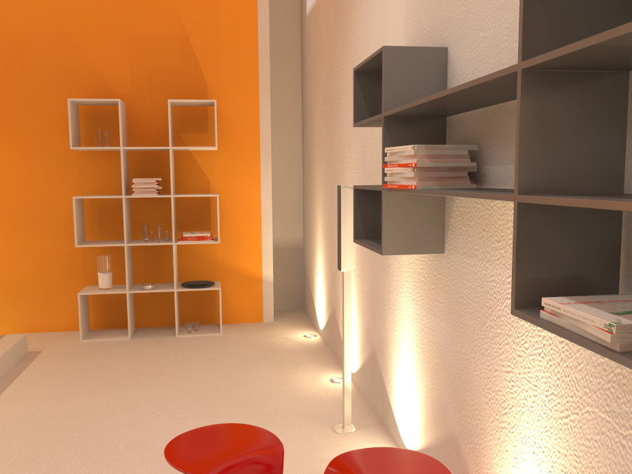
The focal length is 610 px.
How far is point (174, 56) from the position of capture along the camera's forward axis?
17.5 ft

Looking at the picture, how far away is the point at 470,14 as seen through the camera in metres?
2.12

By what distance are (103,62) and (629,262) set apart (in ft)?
16.0

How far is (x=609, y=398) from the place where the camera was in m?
1.42

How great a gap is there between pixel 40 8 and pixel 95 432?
370cm

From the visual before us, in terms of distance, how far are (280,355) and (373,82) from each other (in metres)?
2.52

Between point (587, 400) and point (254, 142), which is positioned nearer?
point (587, 400)

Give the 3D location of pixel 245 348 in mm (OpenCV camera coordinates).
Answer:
(-566, 889, 4844)

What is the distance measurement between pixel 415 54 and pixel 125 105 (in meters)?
3.59

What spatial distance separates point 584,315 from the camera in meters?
1.10

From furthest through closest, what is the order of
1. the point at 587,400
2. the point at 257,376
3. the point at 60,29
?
the point at 60,29 → the point at 257,376 → the point at 587,400

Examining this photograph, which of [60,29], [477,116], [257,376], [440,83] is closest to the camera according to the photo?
[477,116]

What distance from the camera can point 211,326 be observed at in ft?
18.0

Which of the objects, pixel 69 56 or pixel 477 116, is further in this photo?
pixel 69 56

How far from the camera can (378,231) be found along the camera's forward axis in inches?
112

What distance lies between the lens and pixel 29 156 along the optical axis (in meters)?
5.20

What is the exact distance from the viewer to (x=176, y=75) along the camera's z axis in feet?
17.5

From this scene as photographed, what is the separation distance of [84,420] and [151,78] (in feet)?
10.1

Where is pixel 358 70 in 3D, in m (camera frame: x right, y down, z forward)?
(0.19, -0.74, 2.72)

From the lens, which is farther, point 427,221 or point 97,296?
point 97,296

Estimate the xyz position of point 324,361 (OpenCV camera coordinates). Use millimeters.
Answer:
(60, 919, 4497)

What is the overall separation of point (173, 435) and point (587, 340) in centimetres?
260

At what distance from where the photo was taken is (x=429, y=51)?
2313mm
